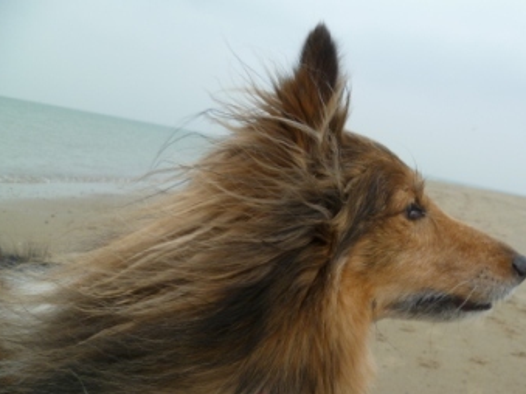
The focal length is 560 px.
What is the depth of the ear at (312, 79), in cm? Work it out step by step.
Edges: (317, 24), (317, 128)
Physical span: about 9.1 cm
Span in the image = 128 - 24 = 104 px
Distance = focal length * physical span / span in the image = 560 * 9.1 / 104 = 49.0 cm
